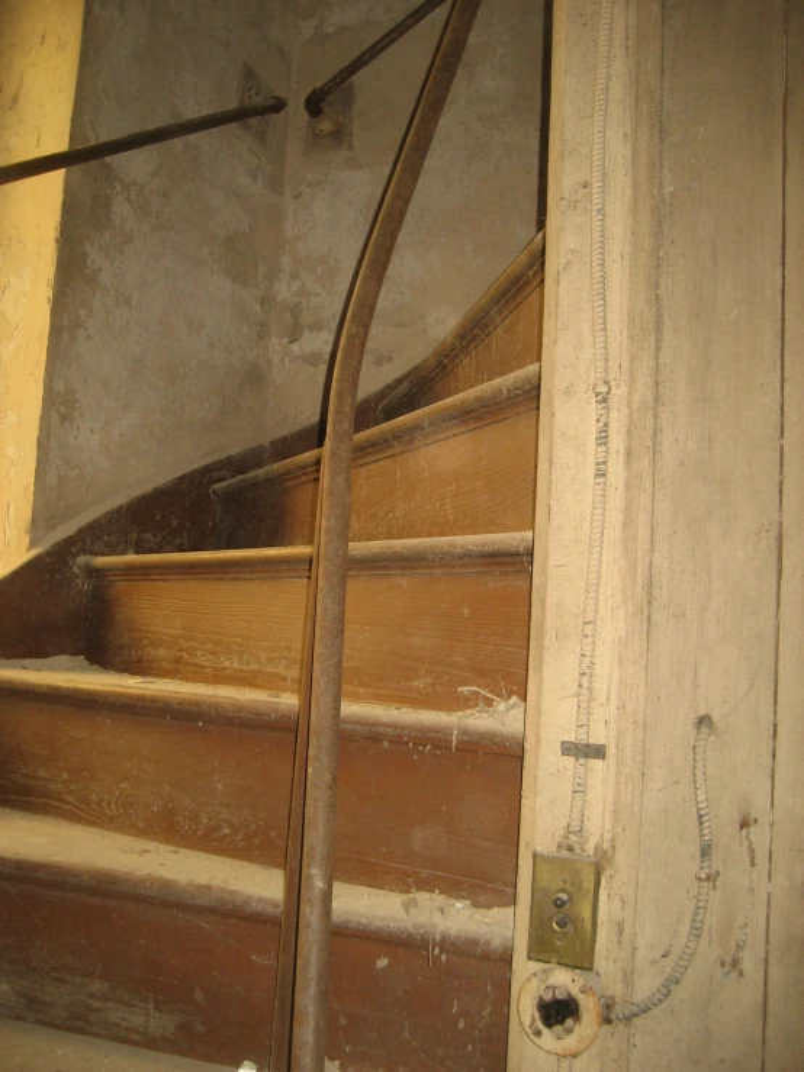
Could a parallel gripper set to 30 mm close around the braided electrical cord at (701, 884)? yes
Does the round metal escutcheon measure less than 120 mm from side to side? yes
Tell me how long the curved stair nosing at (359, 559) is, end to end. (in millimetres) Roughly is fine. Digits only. 629
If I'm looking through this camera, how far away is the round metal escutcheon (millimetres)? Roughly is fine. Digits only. 1037
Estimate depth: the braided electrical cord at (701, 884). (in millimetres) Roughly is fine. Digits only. 1061
